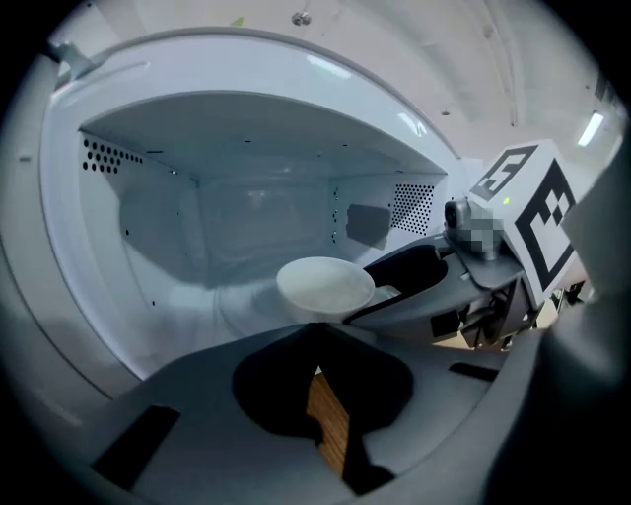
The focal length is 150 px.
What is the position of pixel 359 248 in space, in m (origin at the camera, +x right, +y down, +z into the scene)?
(0.089, -0.010, 0.291)

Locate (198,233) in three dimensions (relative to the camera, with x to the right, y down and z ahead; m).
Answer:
(-0.215, -0.037, 0.233)

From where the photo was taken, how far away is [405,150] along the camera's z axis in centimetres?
9.1

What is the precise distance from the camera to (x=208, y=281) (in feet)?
0.746

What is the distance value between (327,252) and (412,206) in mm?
215

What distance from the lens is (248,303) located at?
0.193m

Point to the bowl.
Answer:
(322,285)

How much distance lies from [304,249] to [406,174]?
0.900ft

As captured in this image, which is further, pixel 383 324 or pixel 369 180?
pixel 369 180

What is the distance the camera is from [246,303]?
0.628 ft

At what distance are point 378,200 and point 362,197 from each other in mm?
39

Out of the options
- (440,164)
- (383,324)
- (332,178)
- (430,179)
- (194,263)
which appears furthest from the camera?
(332,178)

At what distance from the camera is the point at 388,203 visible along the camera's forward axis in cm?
21.4

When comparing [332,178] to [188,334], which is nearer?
[188,334]

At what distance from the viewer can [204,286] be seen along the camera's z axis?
0.209 metres

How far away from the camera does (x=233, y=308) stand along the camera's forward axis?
17.7 cm

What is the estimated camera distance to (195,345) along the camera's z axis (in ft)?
0.370

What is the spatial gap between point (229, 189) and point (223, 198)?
0.070 ft
